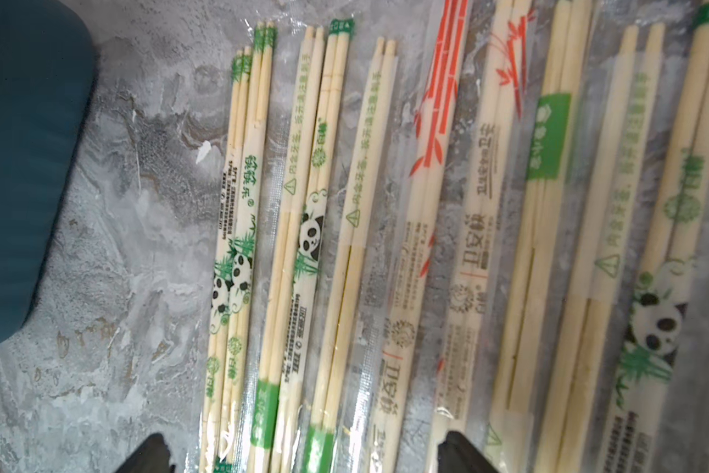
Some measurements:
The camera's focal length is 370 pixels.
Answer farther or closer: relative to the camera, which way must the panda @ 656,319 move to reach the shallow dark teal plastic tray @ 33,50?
farther

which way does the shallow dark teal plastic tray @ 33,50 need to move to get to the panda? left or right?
right

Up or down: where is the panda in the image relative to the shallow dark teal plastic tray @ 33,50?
down

